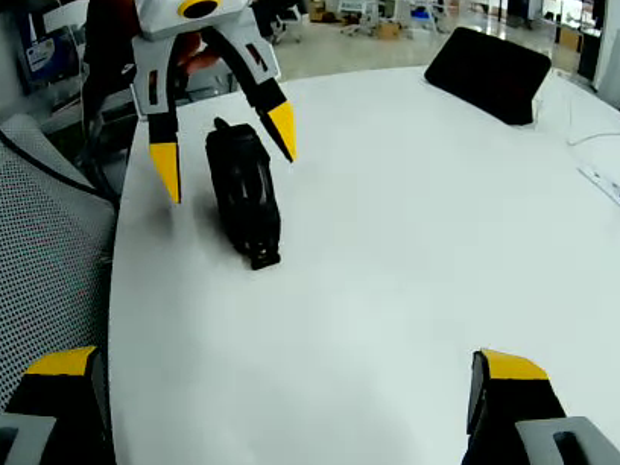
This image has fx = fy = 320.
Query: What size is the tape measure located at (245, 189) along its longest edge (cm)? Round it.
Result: My estimate is 12 centimetres.
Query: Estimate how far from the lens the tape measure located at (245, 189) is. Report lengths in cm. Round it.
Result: About 24 centimetres from the camera.
